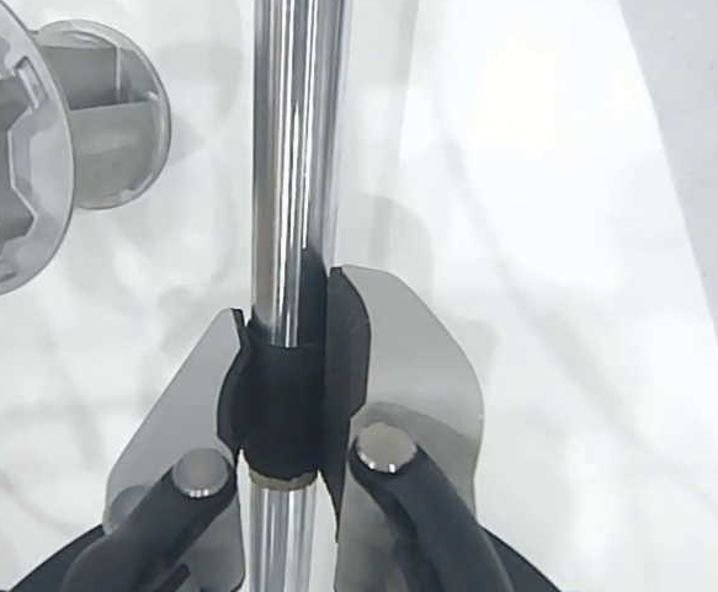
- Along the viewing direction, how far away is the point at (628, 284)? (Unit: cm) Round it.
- about 14 cm
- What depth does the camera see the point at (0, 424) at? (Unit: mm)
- about 187 mm
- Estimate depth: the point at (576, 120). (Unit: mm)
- about 132 mm
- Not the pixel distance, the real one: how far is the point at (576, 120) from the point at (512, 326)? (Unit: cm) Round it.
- about 5 cm
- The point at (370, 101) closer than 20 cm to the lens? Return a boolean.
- true
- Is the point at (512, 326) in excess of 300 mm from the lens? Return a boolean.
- false
